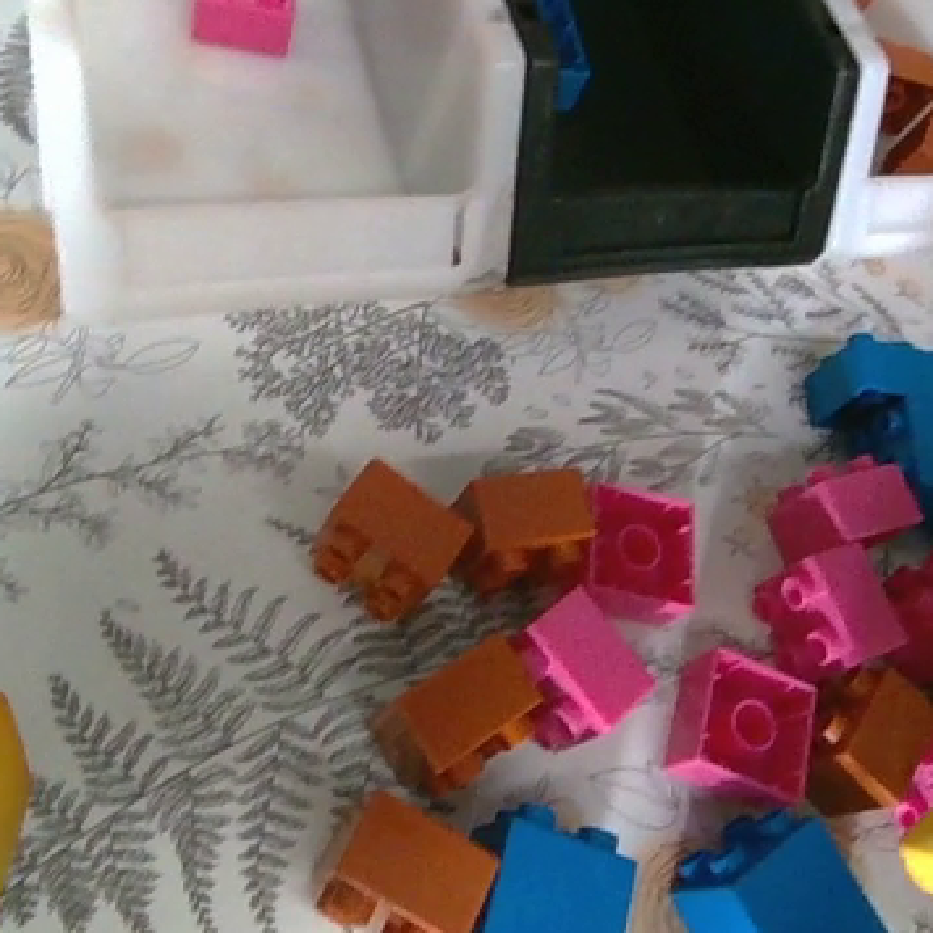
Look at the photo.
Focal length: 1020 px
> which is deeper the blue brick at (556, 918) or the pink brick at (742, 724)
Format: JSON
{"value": "pink brick"}
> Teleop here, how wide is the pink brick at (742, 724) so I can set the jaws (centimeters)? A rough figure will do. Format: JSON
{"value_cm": 4}
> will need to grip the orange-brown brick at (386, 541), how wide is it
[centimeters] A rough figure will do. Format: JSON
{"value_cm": 3}
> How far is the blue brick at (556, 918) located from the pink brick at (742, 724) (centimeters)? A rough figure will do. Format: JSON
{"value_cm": 8}
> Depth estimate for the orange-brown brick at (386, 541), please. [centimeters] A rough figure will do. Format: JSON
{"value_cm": 25}
